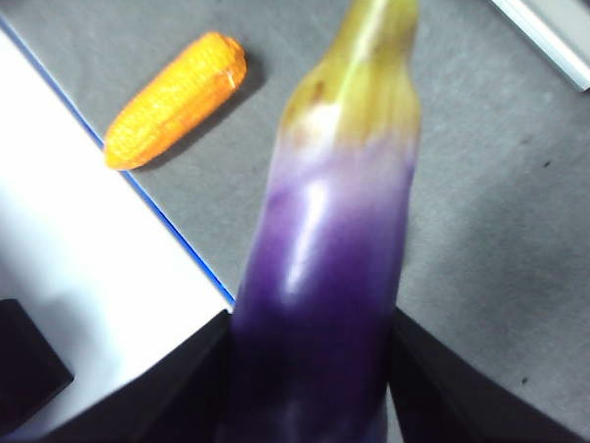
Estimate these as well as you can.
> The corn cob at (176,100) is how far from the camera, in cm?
33.2 cm.
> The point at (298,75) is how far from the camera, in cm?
36.8 cm.
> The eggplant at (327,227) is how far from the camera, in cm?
9.5 cm.
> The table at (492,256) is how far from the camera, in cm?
33.8 cm.
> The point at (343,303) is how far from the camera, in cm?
9.5 cm.
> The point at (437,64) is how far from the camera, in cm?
36.0 cm.
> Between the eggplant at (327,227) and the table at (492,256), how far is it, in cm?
28.5 cm.
